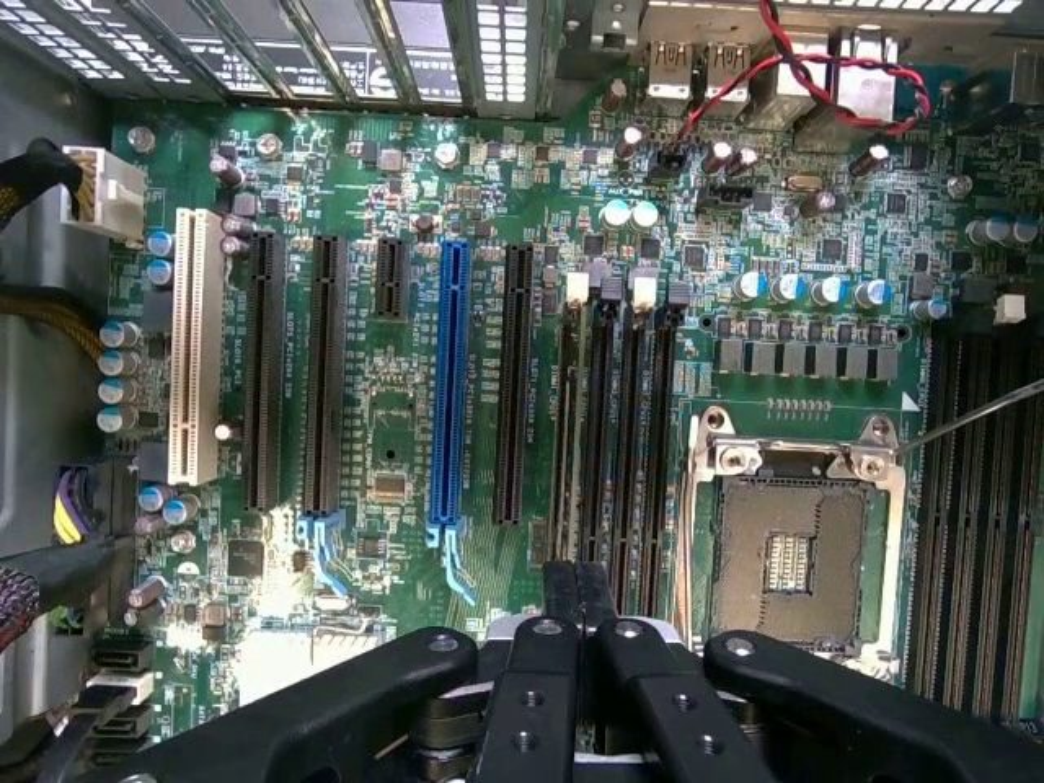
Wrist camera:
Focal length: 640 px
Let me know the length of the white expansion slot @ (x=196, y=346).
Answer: About 8 cm
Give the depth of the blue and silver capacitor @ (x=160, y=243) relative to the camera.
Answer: About 20 cm
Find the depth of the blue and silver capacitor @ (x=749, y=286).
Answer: About 20 cm
